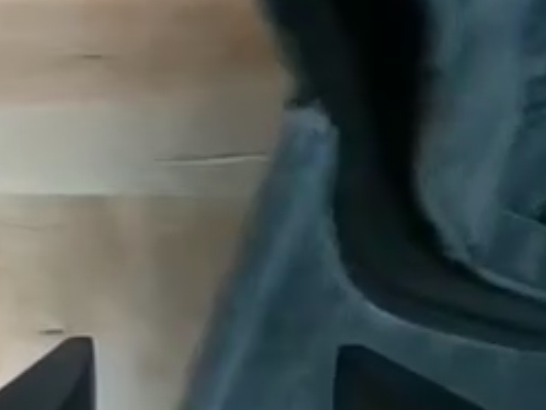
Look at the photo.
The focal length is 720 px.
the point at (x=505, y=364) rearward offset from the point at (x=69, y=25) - 2.5 centimeters.
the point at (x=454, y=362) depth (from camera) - 16.0 centimeters.
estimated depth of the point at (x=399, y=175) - 14.1 centimeters.
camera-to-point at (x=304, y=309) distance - 14.7 centimeters.
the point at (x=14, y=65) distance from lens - 13.8 centimeters.
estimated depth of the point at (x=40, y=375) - 8.6 centimeters.
